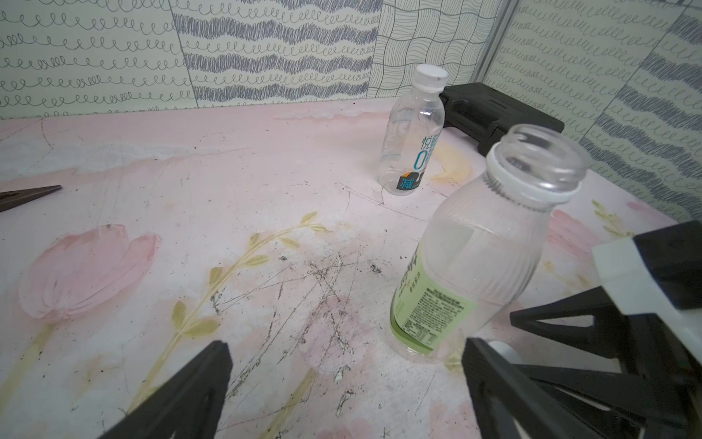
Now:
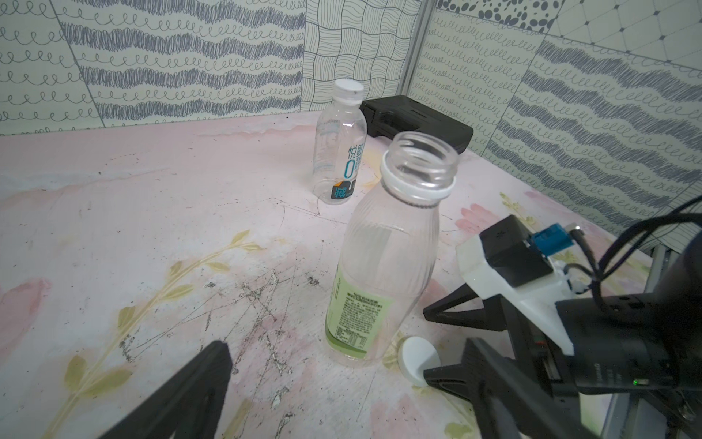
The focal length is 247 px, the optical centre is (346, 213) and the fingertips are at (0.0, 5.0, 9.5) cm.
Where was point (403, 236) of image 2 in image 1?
[504, 238]
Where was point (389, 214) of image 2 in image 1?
[489, 213]
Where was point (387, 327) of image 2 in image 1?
[463, 330]
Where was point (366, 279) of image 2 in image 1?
[452, 277]
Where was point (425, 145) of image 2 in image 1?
[543, 140]
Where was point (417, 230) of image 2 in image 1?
[522, 234]
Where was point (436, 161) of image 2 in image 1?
[560, 159]
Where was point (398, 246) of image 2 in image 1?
[495, 248]
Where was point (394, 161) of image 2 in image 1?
[507, 157]
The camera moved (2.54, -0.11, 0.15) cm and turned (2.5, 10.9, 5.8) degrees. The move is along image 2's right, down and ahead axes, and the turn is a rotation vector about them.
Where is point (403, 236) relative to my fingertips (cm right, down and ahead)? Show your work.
Same point in image 1: (504, 238)
Lens distortion: small
Corrected for the turn = (504, 238) rotated by (-2.5, -10.9, -5.8) degrees = (447, 234)
Parallax in x = 447 - 403 = 44 px
Pixels from centre = 447 - 346 = 101 px
Depth = (focal length × move right - pixels from centre × move ahead) / parallax = (247 × 2.54 - 101 × 0.15) / 44 = (627.38 - 15.15) / 44 = 612.23 / 44 = 13.9 cm
Right of the camera = (x - centre x) × depth / focal length = (403 - 346) × 13.9 / 247 = 3.2 cm
Down from the camera = (y - centre y) × depth / focal length = (236 - 213) × 13.9 / 247 = 1.3 cm
From the fingertips = (right, down, depth) - fingertips = (3.2, 1.3, 13.9) - (0.0, 5.0, 9.5) = (3.2, -3.7, 4.4) cm
If I closed now, would that point be between the fingertips? no
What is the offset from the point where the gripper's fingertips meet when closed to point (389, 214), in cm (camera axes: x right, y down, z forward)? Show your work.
Same point in image 1: (489, 213)
Lens distortion: small
Corrected for the turn = (489, 213) rotated by (-2.5, -10.9, -5.8) degrees = (432, 212)
Parallax in x = 432 - 389 = 43 px
Pixels from centre = 432 - 346 = 86 px
Depth = (focal length × move right - pixels from centre × move ahead) / parallax = (247 × 2.54 - 86 × 0.15) / 43 = (627.38 - 12.9) / 43 = 614.48 / 43 = 14.3 cm
Right of the camera = (x - centre x) × depth / focal length = (389 - 346) × 14.3 / 247 = 2.5 cm
Down from the camera = (y - centre y) × depth / focal length = (214 - 213) × 14.3 / 247 = 0.1 cm
From the fingertips = (right, down, depth) - fingertips = (2.5, 0.1, 14.3) - (0.0, 5.0, 9.5) = (2.5, -4.9, 4.8) cm
If I closed now, would that point be between the fingertips? no
